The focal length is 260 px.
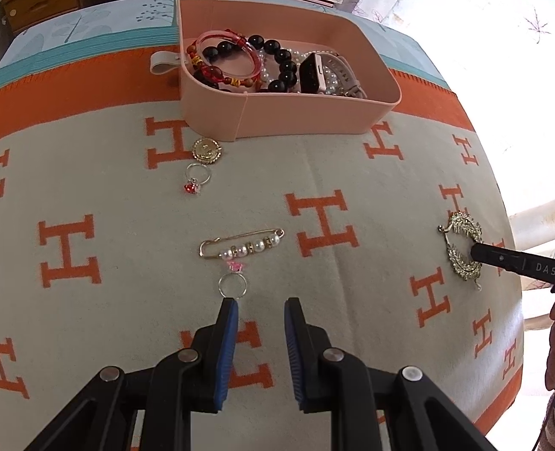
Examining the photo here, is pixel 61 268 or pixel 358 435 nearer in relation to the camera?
pixel 358 435

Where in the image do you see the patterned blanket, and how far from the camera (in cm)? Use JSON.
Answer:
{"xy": [354, 170], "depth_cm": 20.4}

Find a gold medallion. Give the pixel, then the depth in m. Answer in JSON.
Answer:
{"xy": [207, 149], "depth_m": 0.167}

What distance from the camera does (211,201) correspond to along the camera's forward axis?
0.16 meters

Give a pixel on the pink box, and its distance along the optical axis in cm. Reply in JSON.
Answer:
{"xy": [290, 115], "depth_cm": 16.8}

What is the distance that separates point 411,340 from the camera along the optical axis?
0.588ft

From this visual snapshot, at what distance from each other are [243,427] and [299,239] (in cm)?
13.1

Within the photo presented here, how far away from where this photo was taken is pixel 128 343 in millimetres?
124

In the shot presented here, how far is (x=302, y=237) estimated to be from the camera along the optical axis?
0.571 feet

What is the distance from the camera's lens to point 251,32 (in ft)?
0.69

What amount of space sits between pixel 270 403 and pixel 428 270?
16.8 centimetres

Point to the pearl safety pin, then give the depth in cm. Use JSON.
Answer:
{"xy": [243, 245], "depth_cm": 15.8}

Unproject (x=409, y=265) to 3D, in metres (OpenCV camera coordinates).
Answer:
(0.110, 0.032, 0.197)

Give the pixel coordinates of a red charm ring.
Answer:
(196,178)

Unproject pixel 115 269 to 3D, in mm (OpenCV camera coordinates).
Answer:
(-97, 26, 134)

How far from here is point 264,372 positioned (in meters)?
0.14

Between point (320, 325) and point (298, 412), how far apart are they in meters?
0.06

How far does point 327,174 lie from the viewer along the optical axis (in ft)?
0.64

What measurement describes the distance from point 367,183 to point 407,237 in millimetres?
57

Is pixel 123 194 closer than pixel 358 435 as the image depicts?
No

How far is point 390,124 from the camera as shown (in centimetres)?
23.9

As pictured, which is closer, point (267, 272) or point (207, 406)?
point (207, 406)
